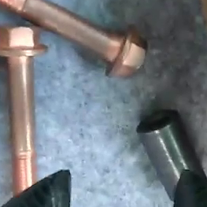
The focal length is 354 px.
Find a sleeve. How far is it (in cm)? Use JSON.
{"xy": [164, 147], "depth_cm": 14.2}
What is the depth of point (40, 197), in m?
0.11
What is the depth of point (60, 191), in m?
0.11
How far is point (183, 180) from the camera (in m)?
0.12
